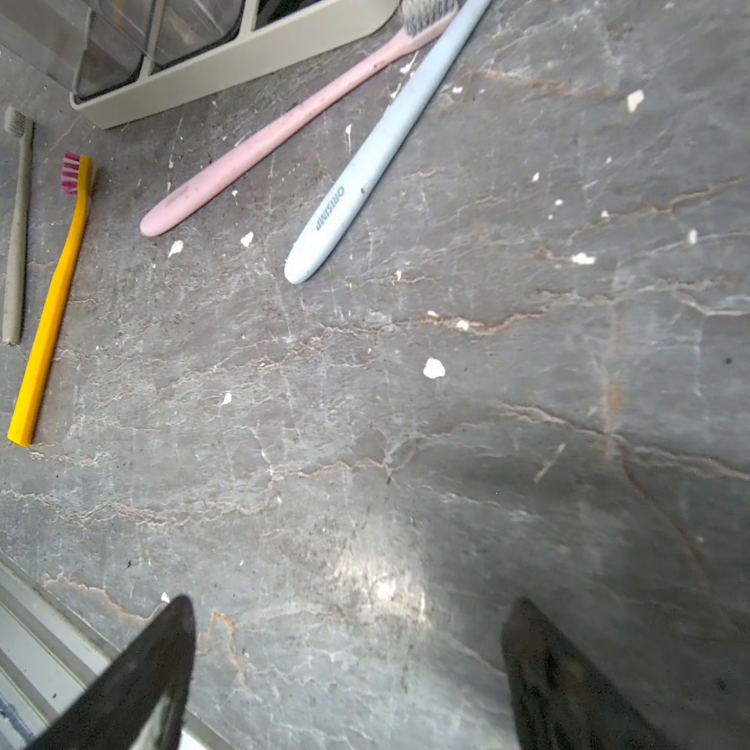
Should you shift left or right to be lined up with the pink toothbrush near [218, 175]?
left
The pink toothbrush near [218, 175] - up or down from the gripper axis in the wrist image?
up
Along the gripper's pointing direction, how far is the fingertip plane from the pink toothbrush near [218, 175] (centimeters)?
16.4
